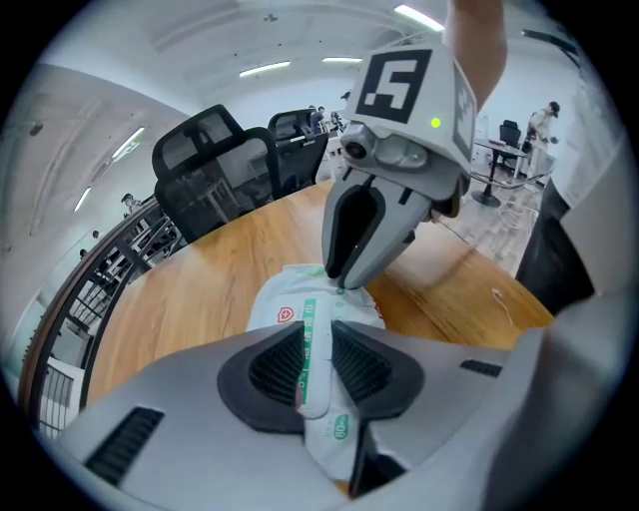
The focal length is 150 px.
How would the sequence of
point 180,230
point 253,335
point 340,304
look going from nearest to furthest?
1. point 253,335
2. point 340,304
3. point 180,230

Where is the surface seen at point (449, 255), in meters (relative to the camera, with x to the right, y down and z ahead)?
(0.184, 0.007, 0.169)

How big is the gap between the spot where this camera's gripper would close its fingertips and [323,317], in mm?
20

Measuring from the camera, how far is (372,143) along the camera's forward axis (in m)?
0.095

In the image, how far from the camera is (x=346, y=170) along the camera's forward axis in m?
0.140

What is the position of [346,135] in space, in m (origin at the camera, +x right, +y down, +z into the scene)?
(0.023, -0.089, 0.098)

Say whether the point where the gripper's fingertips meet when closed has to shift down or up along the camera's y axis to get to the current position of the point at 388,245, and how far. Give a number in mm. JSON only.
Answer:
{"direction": "up", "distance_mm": 57}

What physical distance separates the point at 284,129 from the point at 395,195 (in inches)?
36.58

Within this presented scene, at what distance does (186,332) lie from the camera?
0.176 m

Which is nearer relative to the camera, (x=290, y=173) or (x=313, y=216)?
(x=313, y=216)

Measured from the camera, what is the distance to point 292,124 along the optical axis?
70.4 cm

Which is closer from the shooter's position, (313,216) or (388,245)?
(388,245)

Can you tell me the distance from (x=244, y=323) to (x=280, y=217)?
0.890 feet

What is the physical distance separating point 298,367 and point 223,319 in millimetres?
149

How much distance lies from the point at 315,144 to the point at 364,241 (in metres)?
0.975

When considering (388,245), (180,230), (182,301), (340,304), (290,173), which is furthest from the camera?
(290,173)

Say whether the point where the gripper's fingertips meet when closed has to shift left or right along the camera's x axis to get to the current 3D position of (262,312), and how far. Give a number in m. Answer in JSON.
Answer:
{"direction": "left", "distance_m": 0.064}

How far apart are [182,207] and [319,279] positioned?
0.636 meters

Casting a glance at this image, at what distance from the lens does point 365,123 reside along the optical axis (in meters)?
0.086

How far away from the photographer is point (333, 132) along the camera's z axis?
2171 millimetres

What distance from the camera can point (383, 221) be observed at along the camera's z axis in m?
0.109

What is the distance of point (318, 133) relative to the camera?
811mm

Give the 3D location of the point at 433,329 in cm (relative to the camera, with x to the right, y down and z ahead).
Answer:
(11.4, 7.8, 11.5)

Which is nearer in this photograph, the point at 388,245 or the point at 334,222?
the point at 388,245

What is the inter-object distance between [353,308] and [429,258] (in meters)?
0.132

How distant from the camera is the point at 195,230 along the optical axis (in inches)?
20.10

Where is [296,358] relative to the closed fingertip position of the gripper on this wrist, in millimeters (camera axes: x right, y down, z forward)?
(-24, 26, -15)
